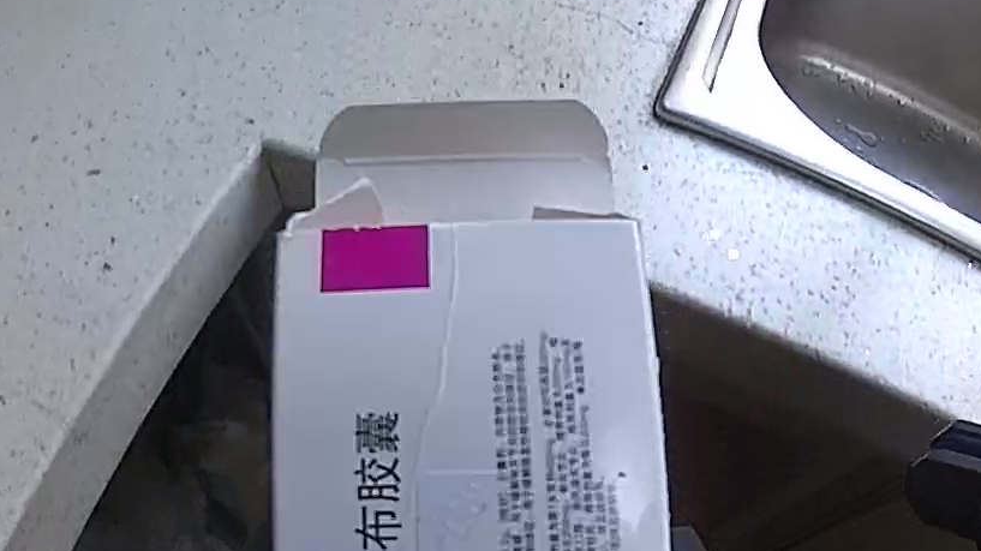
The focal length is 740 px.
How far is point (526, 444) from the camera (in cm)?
10.3
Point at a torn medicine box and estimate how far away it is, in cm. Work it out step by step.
Pixel: (468, 442)
Opposite edges: (274, 510), (667, 504)
Size in the image = sqrt((667 - 274)^2 + (510 - 504)^2) = 393 px
Physical size ≈ 5.5 cm
Distance = focal length * physical size / size in the image = 740 * 5.5 / 393 = 10.4 cm
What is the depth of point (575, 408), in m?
0.10
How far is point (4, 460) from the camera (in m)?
0.24
